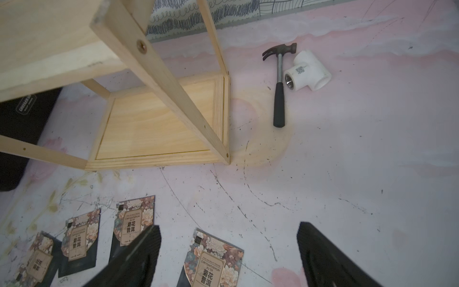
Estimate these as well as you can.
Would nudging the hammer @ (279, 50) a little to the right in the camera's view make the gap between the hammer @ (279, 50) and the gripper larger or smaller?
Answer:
Larger.
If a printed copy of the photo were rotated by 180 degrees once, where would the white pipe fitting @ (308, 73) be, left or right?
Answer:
Left.
